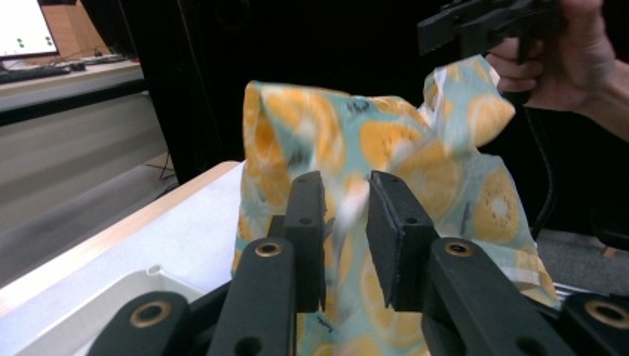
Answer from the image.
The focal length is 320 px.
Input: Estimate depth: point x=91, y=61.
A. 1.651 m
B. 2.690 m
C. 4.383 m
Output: A. 1.651 m
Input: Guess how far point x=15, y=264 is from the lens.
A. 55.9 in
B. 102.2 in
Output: A. 55.9 in
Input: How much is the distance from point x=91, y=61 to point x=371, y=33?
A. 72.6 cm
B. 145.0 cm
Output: B. 145.0 cm
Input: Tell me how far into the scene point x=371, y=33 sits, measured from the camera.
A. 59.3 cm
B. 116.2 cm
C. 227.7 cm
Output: B. 116.2 cm
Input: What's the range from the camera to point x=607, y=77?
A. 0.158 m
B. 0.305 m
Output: B. 0.305 m
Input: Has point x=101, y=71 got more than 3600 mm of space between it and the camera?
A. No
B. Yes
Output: A. No
